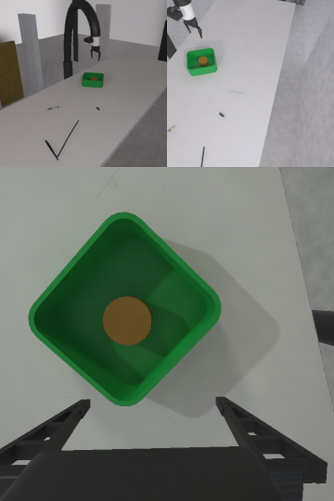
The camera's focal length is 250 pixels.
> the camera and the cylinder at pixel (128, 320) more than 10cm apart?
yes
> Need depth of the bin at pixel (110, 278) from the camera. (in cm)
29.5cm, roughly.
> Camera distance of the point at (178, 433)? (in cm)
Somewhere near 32.6cm.
> I'd like the distance from the camera to the point at (196, 221). (in cm)
Close to 29.0cm.
> Give me the depth of the point at (123, 202). (in cm)
Somewhere near 28.7cm.
> What's the camera depth reading for the point at (257, 305)? (in cm)
Roughly 30.3cm from the viewpoint.
> Give the depth of the point at (129, 199) relative to the camera. (in cm)
It's 28.6cm away.
